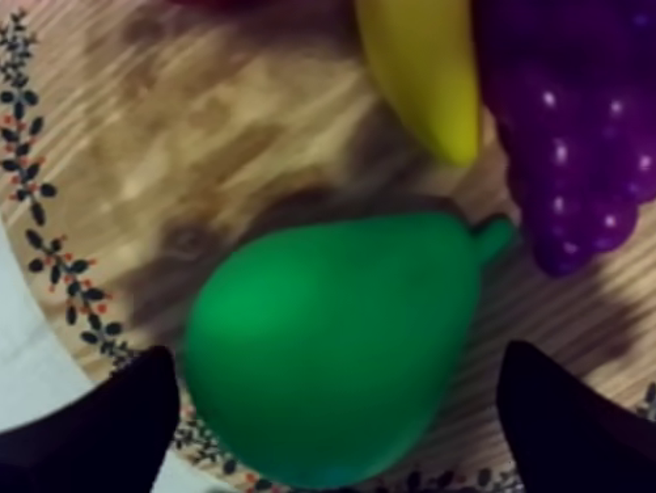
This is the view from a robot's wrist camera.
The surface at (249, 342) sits 104mm from the camera.
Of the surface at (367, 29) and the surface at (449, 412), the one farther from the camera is the surface at (449, 412).
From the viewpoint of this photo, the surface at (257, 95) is 142mm away.
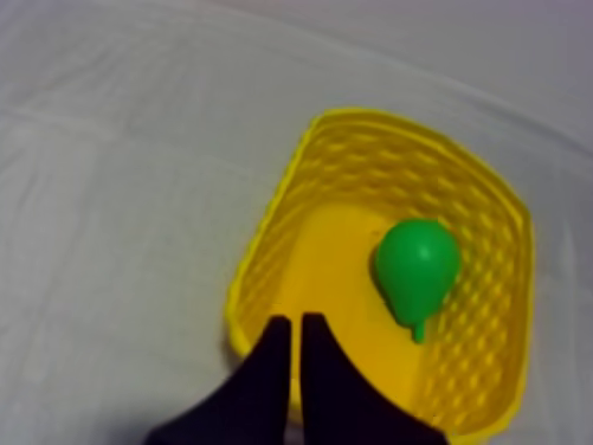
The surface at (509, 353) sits 259mm from the camera.
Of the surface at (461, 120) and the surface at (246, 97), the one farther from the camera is the surface at (461, 120).
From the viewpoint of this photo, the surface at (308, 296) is 338mm away.
